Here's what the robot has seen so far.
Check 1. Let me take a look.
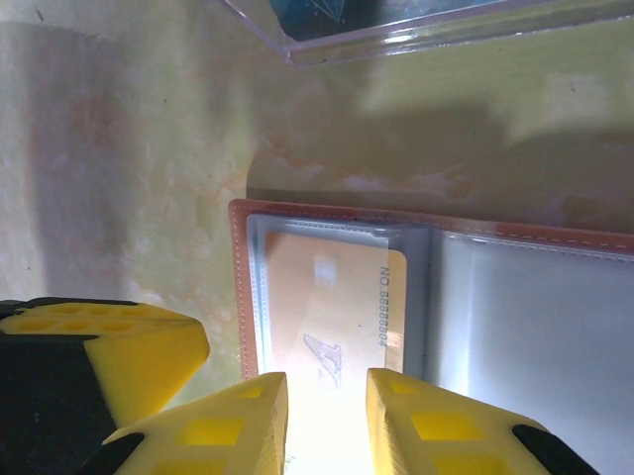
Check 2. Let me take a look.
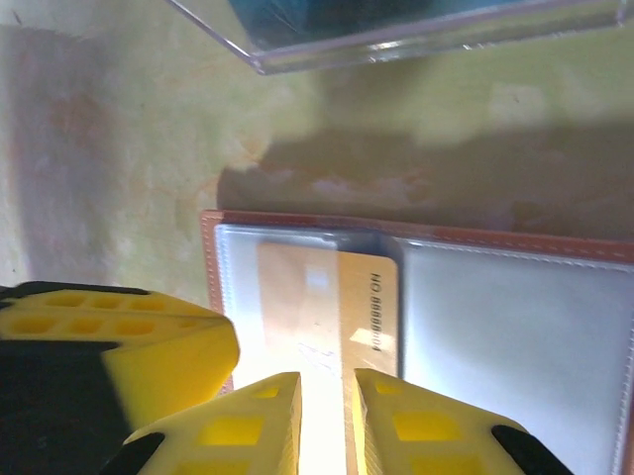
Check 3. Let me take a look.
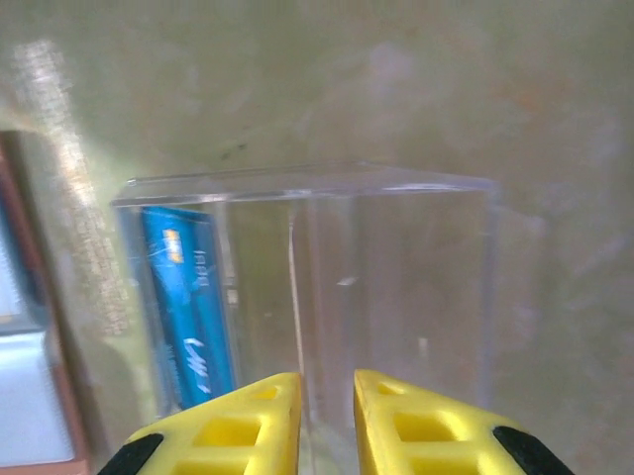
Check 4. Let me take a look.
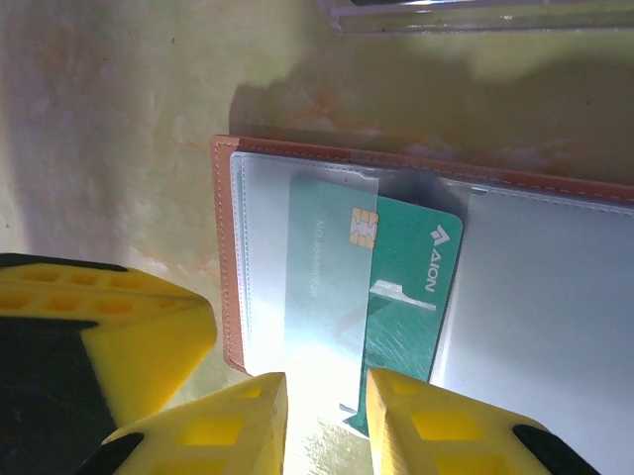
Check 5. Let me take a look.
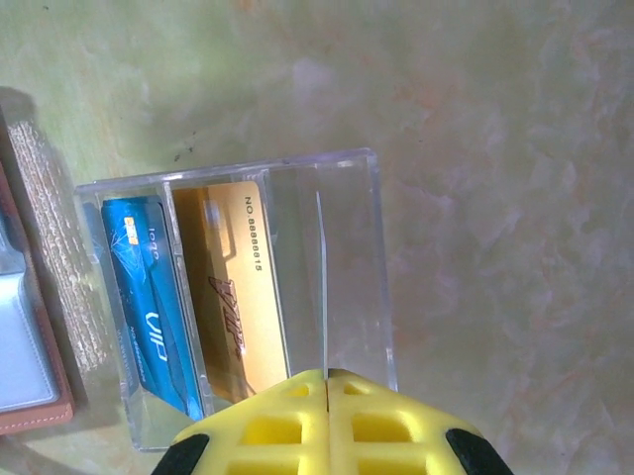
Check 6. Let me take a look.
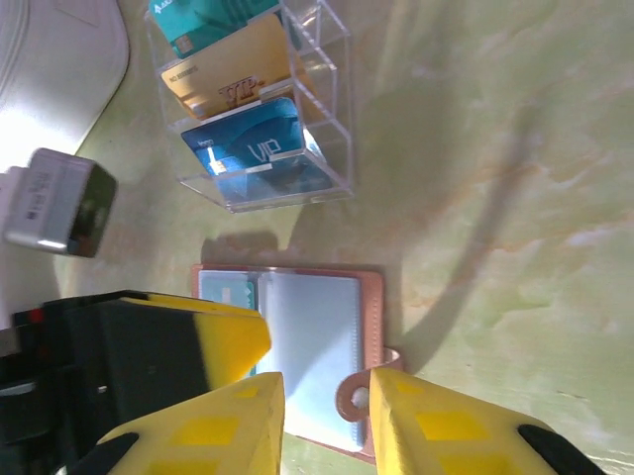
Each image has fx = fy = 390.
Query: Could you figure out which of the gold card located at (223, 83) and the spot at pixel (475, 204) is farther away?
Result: gold card located at (223, 83)
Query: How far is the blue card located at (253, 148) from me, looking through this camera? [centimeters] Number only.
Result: 22.0
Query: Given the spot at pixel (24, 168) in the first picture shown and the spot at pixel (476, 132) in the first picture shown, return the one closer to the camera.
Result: spot at pixel (476, 132) in the first picture shown
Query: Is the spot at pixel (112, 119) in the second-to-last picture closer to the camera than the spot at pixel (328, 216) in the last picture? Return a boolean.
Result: True
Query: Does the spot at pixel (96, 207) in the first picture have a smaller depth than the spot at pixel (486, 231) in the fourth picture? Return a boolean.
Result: False
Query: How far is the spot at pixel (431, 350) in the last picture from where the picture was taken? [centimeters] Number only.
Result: 19.3
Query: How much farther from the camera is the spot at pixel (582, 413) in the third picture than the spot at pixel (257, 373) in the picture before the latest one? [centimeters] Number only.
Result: 3.5
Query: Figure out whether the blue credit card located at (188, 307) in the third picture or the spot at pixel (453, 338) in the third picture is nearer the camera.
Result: blue credit card located at (188, 307) in the third picture
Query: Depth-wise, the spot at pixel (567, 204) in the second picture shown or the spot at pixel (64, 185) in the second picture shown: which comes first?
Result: spot at pixel (567, 204) in the second picture shown
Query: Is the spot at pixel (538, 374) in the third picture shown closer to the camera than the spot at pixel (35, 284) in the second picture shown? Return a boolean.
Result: False
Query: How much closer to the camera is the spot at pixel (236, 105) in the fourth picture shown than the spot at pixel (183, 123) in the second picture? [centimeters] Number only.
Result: 2.7
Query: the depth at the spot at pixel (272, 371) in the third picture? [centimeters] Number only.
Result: 17.2
